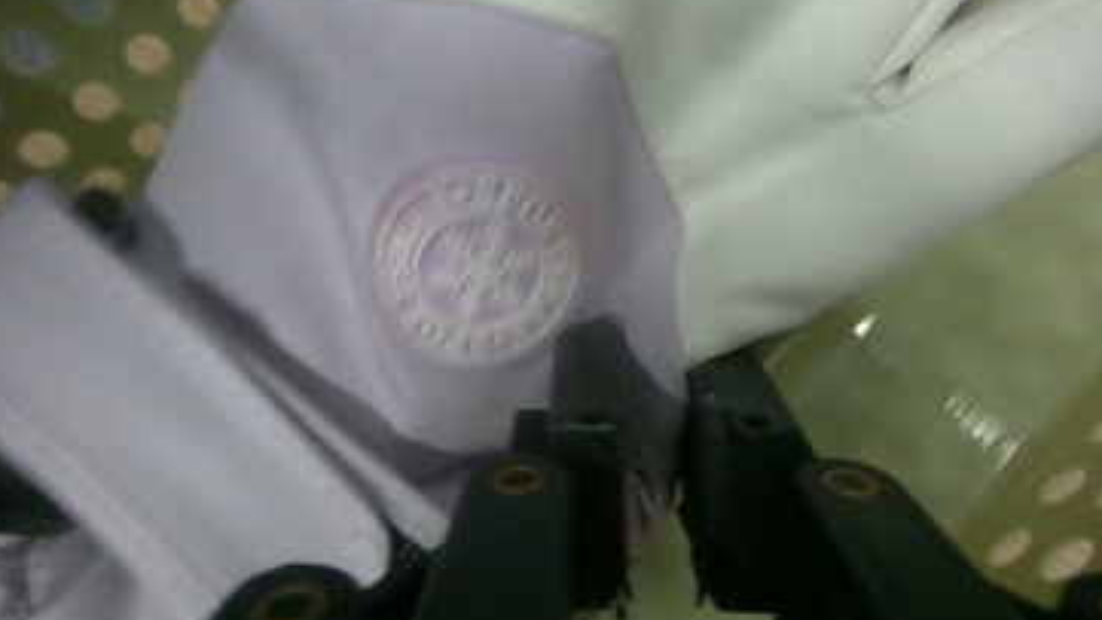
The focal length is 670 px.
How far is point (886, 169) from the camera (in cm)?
8.4
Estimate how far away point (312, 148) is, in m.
0.082
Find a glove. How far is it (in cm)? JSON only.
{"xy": [477, 163], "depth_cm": 8.1}
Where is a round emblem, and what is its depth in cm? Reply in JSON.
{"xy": [477, 255], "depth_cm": 8.2}
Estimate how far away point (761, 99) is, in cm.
8.4
